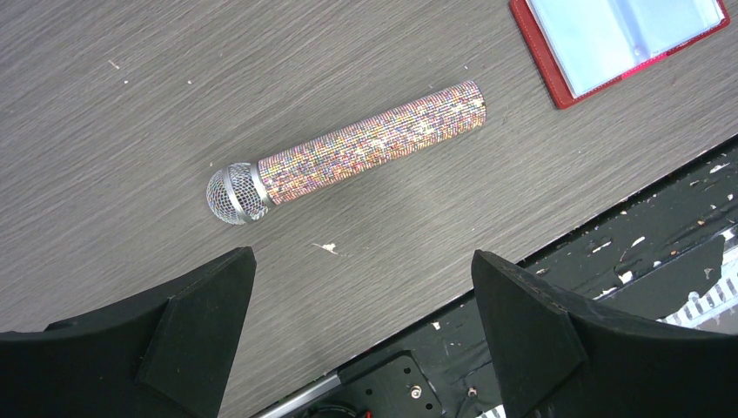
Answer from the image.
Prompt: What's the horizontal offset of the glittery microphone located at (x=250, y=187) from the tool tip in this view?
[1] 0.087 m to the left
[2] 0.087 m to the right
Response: [1]

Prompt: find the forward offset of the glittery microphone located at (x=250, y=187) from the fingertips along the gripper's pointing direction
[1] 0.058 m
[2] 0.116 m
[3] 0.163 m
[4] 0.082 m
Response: [2]

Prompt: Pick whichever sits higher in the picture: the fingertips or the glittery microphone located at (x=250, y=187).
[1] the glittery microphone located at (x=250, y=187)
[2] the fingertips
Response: [1]

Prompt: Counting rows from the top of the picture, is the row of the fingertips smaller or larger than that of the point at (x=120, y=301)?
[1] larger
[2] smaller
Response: [2]

